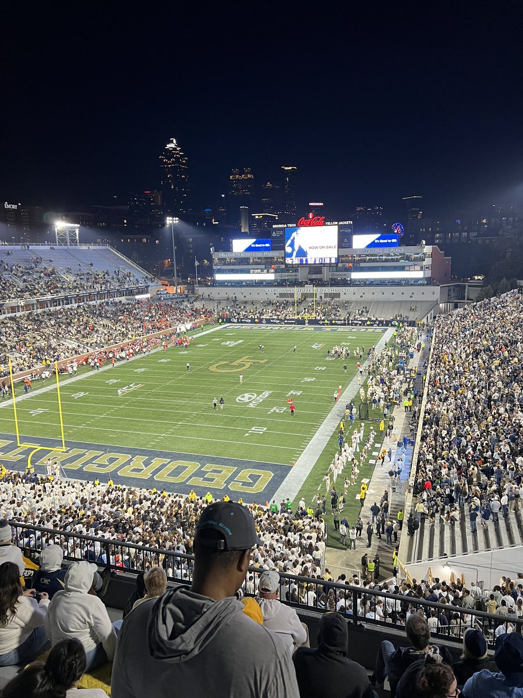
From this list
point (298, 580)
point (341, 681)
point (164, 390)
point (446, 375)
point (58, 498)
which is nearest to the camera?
point (341, 681)

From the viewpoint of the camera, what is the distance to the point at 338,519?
1795cm

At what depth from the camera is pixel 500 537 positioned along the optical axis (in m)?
14.2

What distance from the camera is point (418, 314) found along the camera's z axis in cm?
6775

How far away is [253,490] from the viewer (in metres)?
20.2

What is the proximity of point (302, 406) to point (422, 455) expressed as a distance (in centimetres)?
1166

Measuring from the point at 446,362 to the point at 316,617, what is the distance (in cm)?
2835

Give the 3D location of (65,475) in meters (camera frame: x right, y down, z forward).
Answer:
(-8.15, 5.25, 21.66)

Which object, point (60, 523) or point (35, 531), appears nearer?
point (35, 531)

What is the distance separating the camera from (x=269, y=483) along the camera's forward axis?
2086 centimetres

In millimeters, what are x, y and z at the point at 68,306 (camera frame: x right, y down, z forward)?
(-22265, -4855, 60062)

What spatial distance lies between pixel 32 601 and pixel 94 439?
22.6m

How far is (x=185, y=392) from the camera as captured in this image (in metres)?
34.1

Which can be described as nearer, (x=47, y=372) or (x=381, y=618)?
(x=381, y=618)

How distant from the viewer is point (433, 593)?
33.1 ft

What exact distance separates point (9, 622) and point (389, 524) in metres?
14.3

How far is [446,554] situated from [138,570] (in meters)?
9.96

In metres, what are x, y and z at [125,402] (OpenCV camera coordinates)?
(-8.36, 3.28, 32.12)

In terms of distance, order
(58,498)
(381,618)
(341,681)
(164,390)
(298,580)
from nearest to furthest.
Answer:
(341,681)
(298,580)
(381,618)
(58,498)
(164,390)

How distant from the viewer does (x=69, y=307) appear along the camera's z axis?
5984 cm

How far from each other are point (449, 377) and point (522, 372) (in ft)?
15.7

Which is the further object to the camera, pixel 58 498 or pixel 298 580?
pixel 58 498

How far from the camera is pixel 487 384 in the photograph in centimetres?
2450
